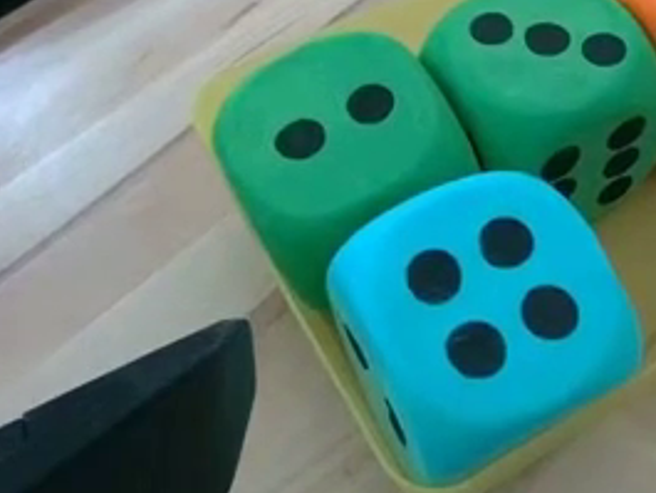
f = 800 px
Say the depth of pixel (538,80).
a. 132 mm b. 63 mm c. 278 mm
c
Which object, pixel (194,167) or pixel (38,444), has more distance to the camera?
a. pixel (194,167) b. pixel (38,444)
a
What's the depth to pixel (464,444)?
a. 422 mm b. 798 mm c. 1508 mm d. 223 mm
d
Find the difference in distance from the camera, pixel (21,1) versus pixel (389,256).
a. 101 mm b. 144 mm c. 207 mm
c
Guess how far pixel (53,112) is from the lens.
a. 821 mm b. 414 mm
b
